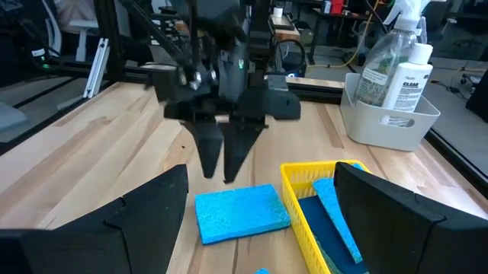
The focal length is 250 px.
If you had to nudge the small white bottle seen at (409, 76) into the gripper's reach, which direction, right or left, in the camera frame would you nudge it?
Left

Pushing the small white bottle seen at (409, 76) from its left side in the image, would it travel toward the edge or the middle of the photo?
The edge

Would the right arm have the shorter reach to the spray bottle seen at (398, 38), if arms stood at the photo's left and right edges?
Yes

